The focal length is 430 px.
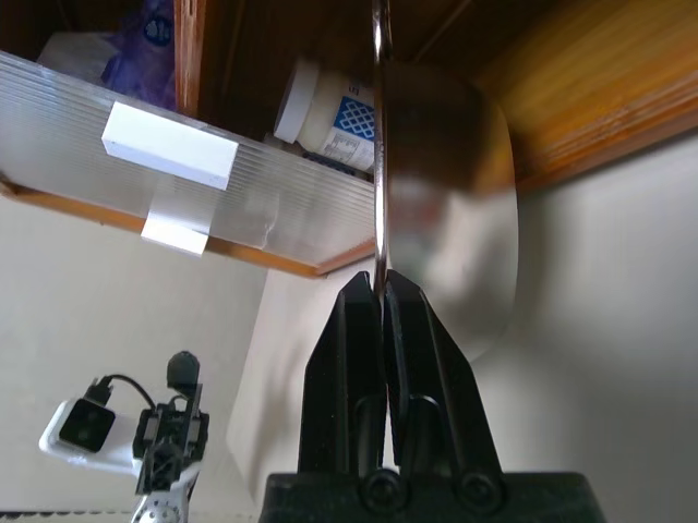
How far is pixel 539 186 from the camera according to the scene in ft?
0.668

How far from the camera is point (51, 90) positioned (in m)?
0.191

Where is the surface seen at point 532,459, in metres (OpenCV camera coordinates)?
(0.081, 0.085, 0.179)

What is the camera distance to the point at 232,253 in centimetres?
44.2

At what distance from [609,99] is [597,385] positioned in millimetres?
111

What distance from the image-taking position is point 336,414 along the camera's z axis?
6.9 cm

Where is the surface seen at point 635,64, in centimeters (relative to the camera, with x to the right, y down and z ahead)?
(10.8, -7.1, 15.4)

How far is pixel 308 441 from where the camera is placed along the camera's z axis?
0.067m

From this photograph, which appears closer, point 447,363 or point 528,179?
point 447,363

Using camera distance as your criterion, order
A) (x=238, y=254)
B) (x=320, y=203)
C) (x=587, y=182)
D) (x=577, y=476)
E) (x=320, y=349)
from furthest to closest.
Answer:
(x=238, y=254) > (x=320, y=203) > (x=587, y=182) > (x=320, y=349) > (x=577, y=476)

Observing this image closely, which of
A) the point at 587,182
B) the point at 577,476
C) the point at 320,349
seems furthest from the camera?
the point at 587,182

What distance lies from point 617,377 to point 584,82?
0.118 m

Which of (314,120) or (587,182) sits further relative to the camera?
(314,120)

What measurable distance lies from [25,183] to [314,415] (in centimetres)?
42.0

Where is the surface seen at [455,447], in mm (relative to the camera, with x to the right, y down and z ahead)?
(18, 29, 65)

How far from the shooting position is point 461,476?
61mm

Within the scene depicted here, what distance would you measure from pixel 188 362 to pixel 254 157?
278 millimetres

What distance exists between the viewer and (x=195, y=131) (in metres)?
0.215

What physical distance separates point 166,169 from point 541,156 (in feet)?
0.619

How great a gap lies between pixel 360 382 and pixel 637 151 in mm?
155

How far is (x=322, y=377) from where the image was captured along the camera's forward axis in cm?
7.6

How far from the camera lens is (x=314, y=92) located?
280mm
